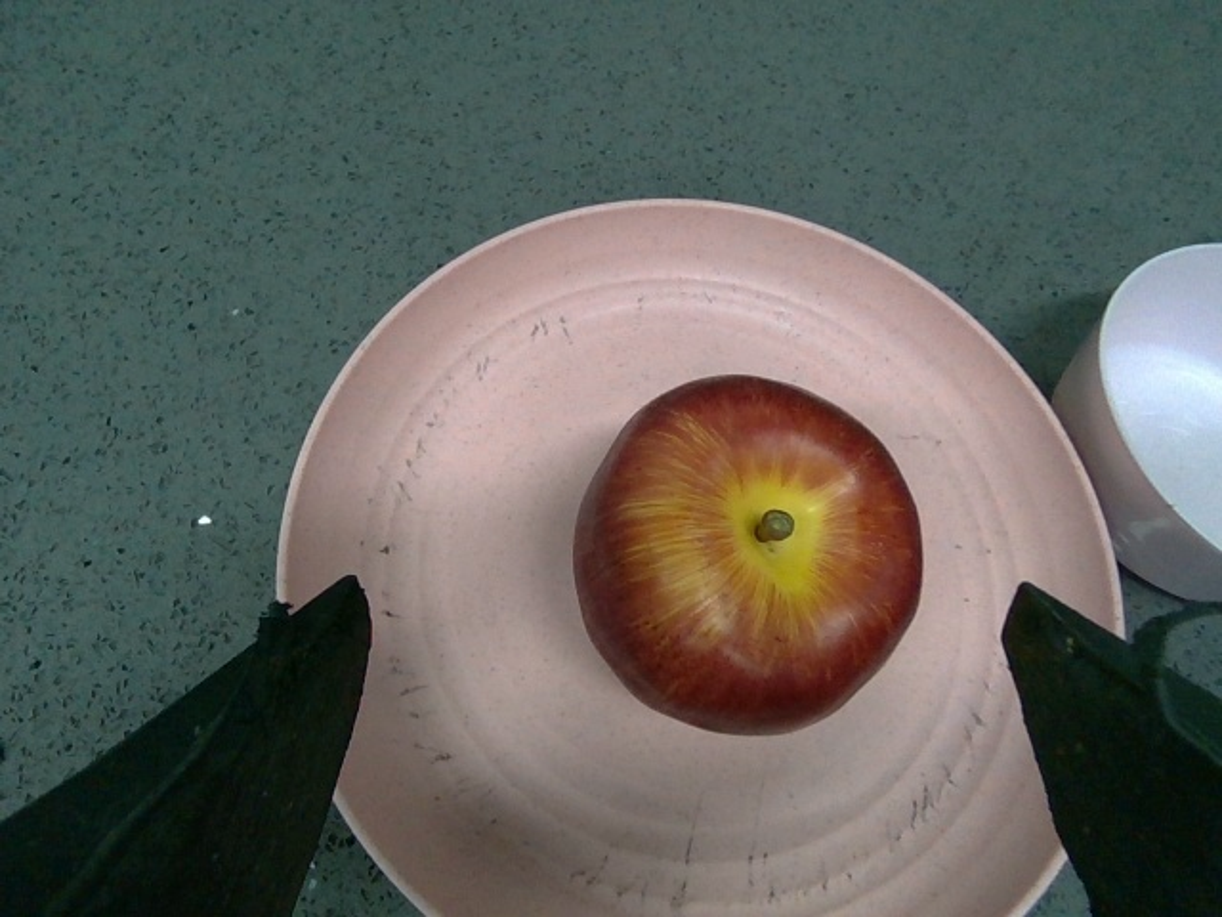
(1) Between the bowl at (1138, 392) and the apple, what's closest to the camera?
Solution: The apple
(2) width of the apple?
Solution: 7.0 cm
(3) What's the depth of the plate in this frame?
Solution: 19.0 cm
